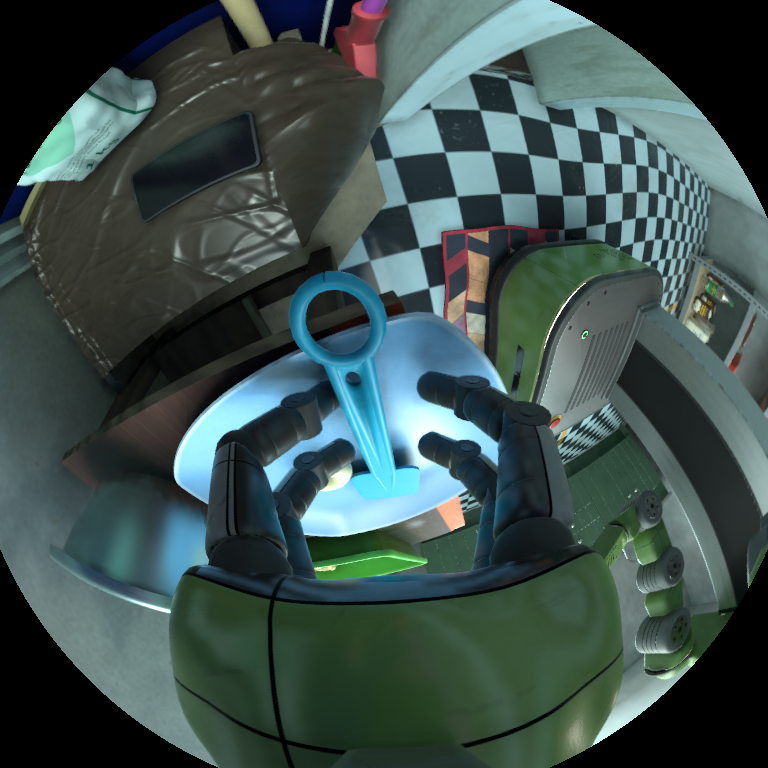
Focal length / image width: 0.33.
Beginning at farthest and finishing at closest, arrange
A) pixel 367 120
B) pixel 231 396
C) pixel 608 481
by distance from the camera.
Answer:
pixel 608 481 > pixel 367 120 > pixel 231 396

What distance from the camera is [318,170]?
7.60 inches

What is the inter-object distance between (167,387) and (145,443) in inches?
2.87

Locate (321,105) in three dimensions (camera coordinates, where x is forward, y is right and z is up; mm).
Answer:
(127, -59, 264)

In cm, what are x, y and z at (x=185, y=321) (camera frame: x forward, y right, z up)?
(41.2, -42.6, 13.4)

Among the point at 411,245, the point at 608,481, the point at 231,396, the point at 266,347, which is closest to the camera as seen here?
the point at 231,396

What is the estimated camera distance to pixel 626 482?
1294 millimetres

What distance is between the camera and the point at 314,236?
0.38m

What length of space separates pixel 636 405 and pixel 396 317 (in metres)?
0.68

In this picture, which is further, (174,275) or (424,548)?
(424,548)

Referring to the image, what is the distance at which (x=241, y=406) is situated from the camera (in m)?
0.12

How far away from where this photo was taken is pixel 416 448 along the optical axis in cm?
21.3

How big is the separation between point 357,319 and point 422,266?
0.40 m

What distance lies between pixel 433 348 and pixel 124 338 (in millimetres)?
407

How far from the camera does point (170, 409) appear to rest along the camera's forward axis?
0.13m

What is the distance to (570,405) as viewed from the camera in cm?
48.2

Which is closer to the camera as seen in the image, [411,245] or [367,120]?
[367,120]

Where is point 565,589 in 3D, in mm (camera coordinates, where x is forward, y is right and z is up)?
(20, 25, -28)

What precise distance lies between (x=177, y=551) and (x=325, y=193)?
381mm

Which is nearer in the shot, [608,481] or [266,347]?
[266,347]

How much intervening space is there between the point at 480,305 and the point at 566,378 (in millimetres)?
260

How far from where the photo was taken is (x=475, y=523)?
5.340ft

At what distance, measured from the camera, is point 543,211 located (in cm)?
40.1
